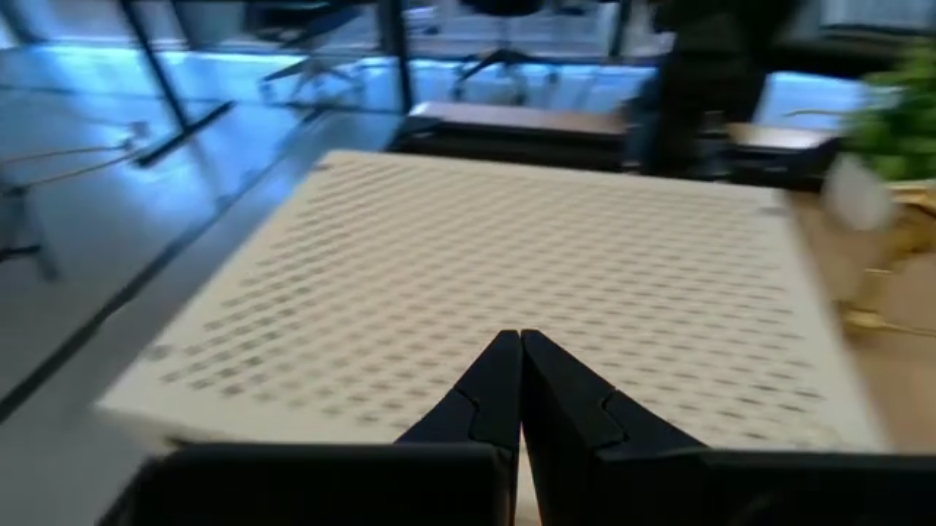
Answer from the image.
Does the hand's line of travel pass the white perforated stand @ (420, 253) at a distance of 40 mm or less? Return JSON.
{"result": false}
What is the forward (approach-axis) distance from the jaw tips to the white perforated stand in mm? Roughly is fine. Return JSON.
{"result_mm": 164}
